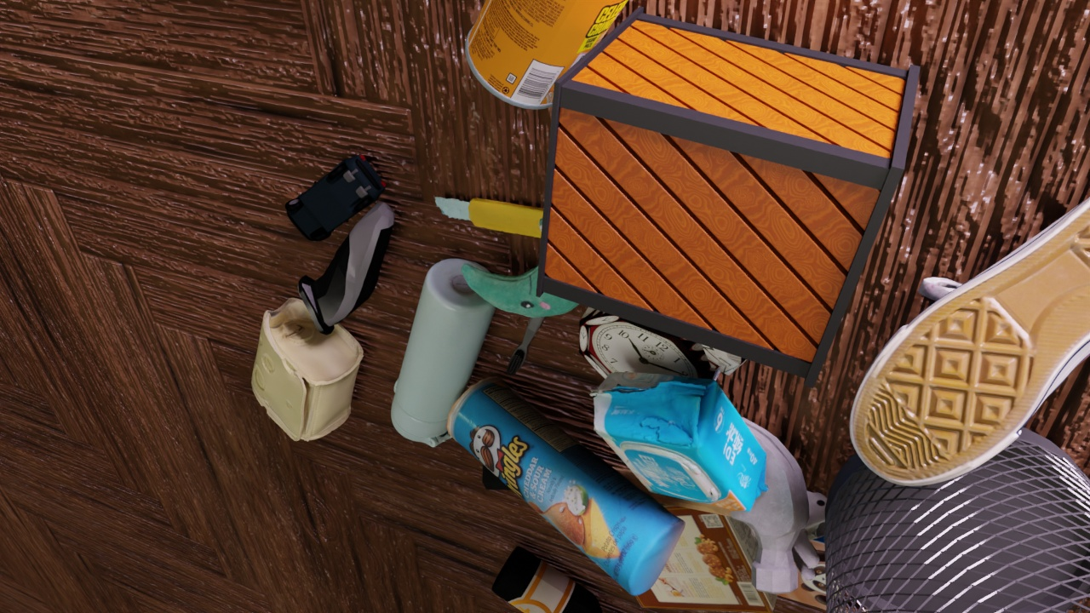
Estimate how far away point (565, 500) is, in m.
0.642
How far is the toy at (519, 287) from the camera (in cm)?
62.3
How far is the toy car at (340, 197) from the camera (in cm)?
68.5
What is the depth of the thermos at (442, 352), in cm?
72.7
